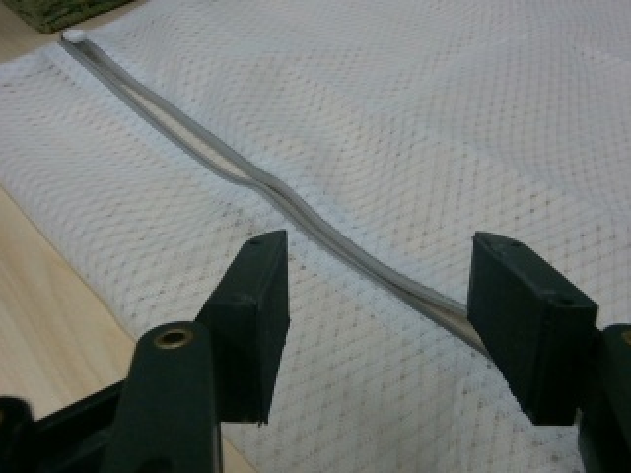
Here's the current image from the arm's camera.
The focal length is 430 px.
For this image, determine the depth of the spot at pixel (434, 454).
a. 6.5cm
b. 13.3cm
b
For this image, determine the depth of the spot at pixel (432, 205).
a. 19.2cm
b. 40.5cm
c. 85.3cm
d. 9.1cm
a
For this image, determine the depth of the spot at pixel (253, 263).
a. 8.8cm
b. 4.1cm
a
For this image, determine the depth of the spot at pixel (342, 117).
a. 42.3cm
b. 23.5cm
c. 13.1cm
b
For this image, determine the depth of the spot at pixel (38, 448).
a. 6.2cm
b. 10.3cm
a
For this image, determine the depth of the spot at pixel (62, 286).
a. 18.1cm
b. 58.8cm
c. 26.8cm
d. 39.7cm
a
